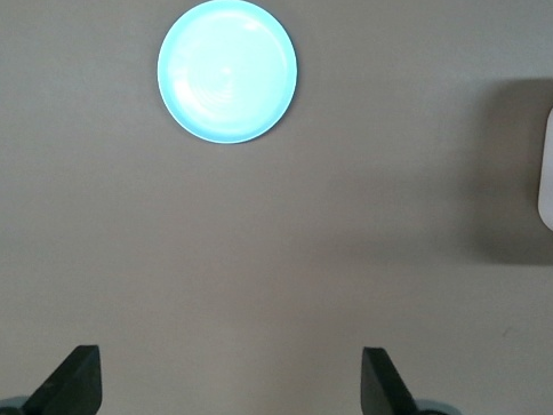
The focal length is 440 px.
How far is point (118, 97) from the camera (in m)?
0.61
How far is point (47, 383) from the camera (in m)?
0.12
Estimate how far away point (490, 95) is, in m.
0.59
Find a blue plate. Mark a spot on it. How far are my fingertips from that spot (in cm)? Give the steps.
Where the fingertips would meet: at (230, 372), depth ≈ 16.4 cm
Blue plate: at (227, 68), depth ≈ 59.3 cm
Forward = object depth − fingertip depth = 59.3 − 16.4 = 42.9 cm
Right of the fingertips ≈ -3.0 cm
Down from the fingertips ≈ -24.6 cm
Total distance = √(forward² + right² + down²) = √(42.9² + (-3.0)² + (-24.6)²) = 49.5 cm
